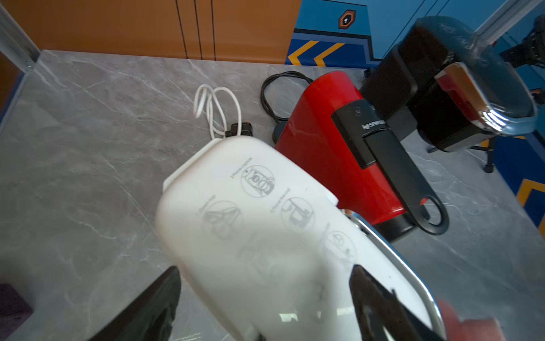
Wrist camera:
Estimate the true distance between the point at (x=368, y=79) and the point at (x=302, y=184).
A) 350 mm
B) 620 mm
A
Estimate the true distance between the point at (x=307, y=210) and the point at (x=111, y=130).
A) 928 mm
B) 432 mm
B
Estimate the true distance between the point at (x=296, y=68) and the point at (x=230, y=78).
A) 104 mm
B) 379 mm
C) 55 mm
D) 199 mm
D
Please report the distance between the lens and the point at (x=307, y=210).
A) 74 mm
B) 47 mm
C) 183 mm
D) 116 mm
D
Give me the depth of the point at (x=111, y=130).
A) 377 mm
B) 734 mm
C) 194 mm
A
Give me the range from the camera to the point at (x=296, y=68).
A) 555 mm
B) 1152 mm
A
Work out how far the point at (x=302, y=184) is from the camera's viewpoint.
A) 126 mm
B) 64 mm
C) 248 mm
A
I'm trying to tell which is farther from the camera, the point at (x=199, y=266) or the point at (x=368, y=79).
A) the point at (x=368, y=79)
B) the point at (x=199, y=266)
A
